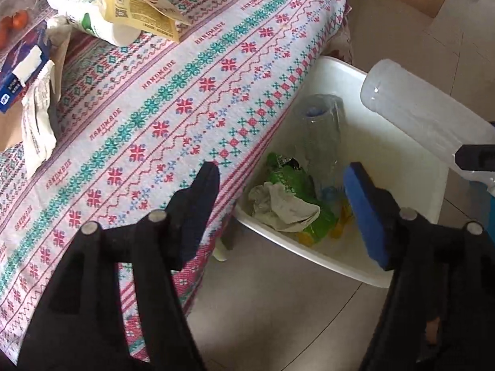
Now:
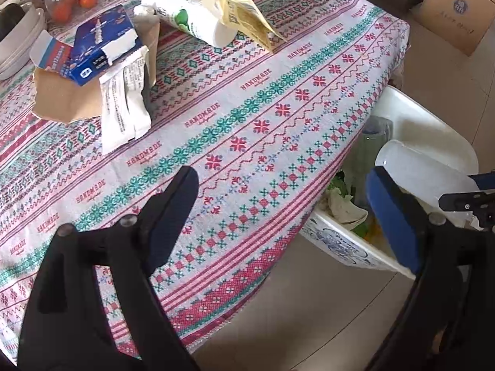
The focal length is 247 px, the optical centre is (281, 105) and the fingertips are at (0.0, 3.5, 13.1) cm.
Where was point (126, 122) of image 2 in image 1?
[39, 143]
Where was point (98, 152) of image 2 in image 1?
[25, 177]
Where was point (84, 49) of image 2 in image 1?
[4, 75]
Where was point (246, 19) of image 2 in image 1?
[140, 10]
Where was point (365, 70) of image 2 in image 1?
[287, 43]
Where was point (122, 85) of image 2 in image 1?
[33, 105]
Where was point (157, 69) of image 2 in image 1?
[69, 81]
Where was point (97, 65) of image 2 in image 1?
[12, 89]
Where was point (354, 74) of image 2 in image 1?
[273, 49]
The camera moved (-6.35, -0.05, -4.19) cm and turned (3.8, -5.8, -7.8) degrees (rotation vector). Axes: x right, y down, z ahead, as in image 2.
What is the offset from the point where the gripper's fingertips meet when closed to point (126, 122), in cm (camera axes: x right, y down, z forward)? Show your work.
In image 1: (39, 143)
Lens distortion: too large to triangulate
Estimated depth: about 20.4 cm
Right of the camera: about -14.9 cm
Down from the camera: about 1.7 cm
From the fingertips = (right, down, depth) - fingertips = (-14.9, 1.7, 20.4) - (0.0, 3.5, 13.1) = (-14.9, -1.8, 7.3) cm
If I closed now, would that point be between the fingertips? no
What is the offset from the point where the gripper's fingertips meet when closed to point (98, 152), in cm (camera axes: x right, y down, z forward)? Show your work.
In image 1: (25, 177)
Lens distortion: too large to triangulate
Estimated depth: about 19.7 cm
Right of the camera: about -18.7 cm
Down from the camera: about 4.8 cm
From the fingertips = (right, down, depth) - fingertips = (-18.7, 4.8, 19.7) - (0.0, 3.5, 13.1) = (-18.7, 1.3, 6.6) cm
If I closed now, would that point be between the fingertips? no
